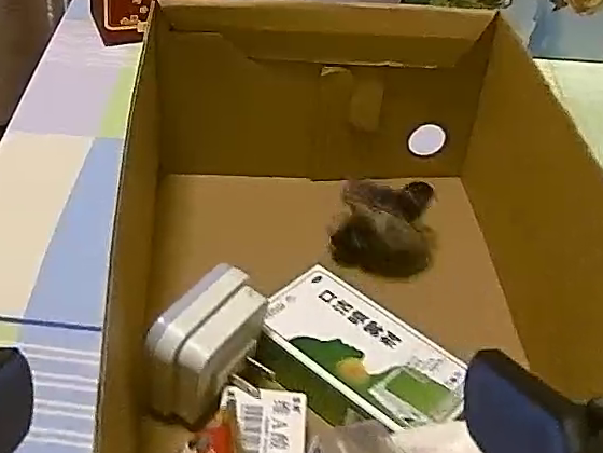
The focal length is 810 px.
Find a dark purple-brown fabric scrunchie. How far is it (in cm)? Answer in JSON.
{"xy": [382, 228], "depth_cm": 46.8}
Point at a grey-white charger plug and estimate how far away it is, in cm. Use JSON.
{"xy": [207, 339], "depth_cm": 34.8}
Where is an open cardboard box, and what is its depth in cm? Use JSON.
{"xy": [584, 228], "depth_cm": 35.9}
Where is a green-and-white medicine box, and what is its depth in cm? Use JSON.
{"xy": [361, 344], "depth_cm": 38.8}
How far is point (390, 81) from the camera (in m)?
0.50
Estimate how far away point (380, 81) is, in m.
0.49
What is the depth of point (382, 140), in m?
0.52
